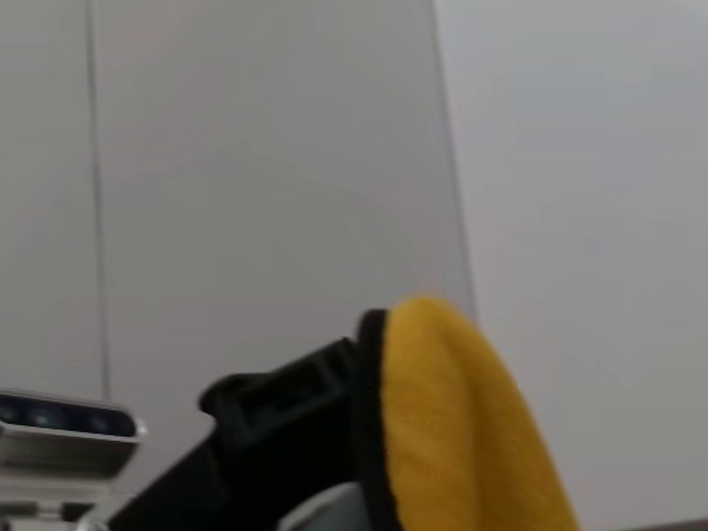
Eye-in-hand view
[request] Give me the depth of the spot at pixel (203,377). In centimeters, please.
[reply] roughly 71.1 centimeters
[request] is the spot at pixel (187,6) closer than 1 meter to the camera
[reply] yes
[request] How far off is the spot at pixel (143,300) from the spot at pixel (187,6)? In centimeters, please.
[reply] roughly 28.5 centimeters
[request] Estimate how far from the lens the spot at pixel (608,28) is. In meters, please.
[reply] roughly 0.723 meters
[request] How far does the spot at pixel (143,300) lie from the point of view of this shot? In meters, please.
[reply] roughly 0.703 meters
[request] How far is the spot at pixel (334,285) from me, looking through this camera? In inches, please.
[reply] roughly 31.5 inches
